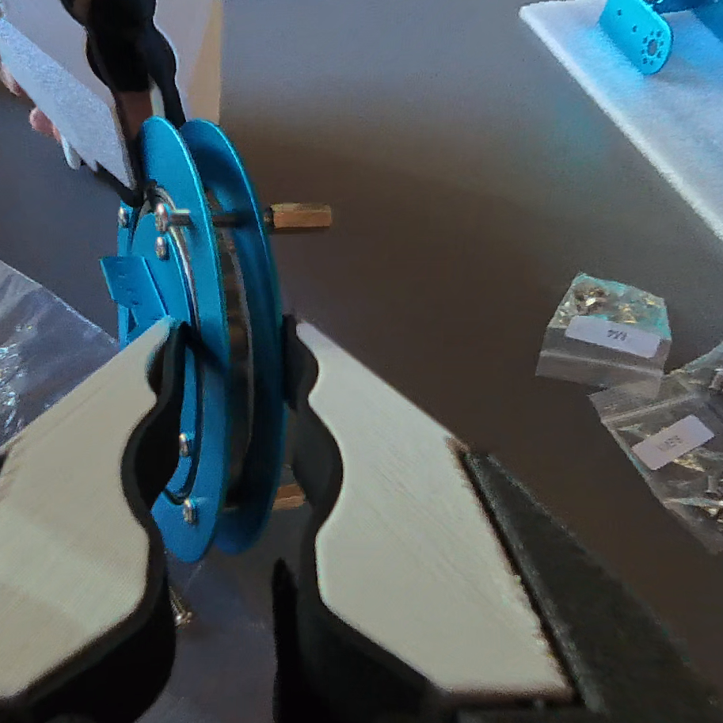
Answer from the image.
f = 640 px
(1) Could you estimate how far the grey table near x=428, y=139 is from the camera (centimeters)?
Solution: roughly 34.4cm
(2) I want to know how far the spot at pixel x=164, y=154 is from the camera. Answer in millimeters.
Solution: roughly 153mm
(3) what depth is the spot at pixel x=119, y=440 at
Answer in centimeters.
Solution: roughly 9.0cm
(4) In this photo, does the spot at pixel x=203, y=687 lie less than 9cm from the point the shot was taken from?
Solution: no
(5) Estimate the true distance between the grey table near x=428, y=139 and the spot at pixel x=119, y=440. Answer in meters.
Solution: roughly 0.291m
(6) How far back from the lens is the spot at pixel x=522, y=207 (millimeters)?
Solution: roughly 318mm
